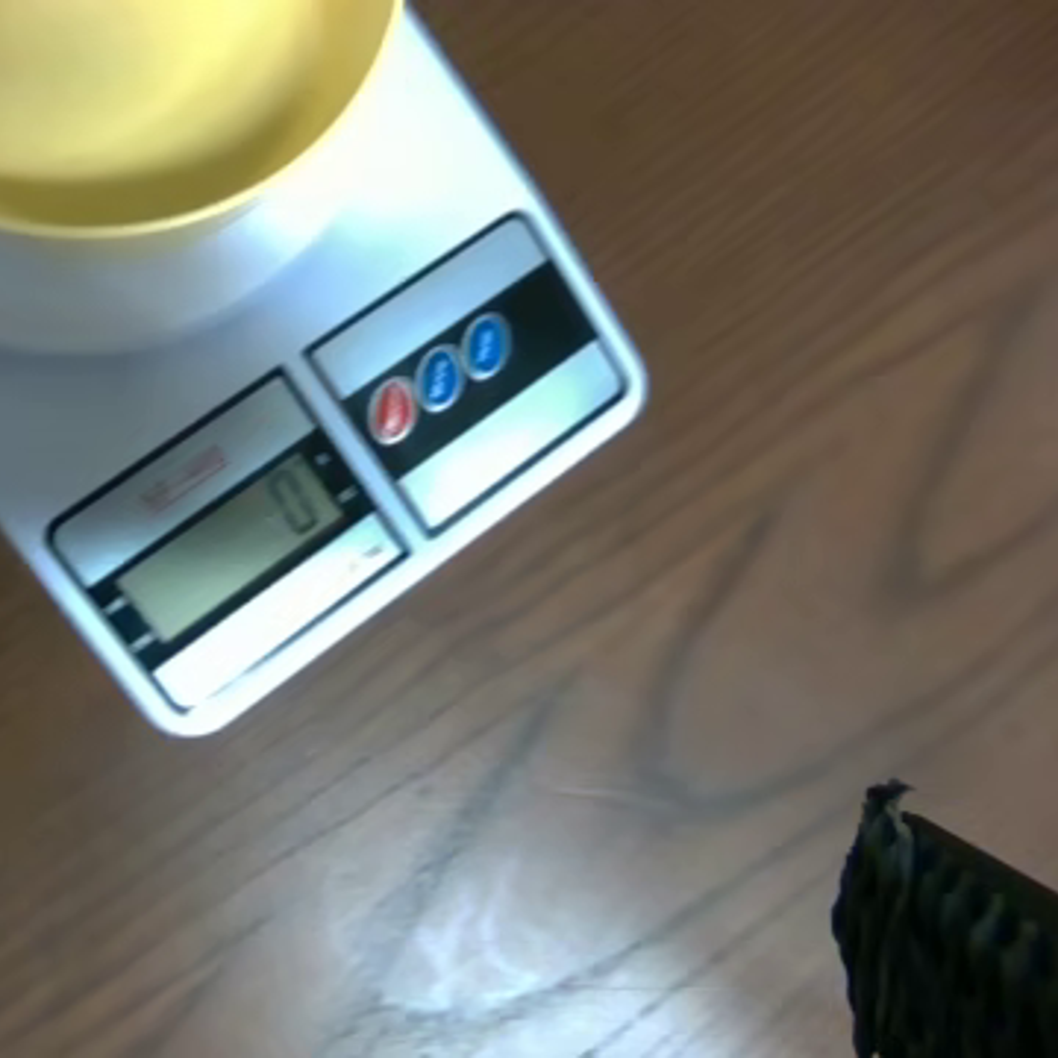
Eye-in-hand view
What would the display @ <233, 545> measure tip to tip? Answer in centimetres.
5.2 cm

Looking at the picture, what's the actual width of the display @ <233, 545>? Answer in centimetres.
1.9 cm

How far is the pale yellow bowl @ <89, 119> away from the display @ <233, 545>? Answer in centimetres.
9.7 cm

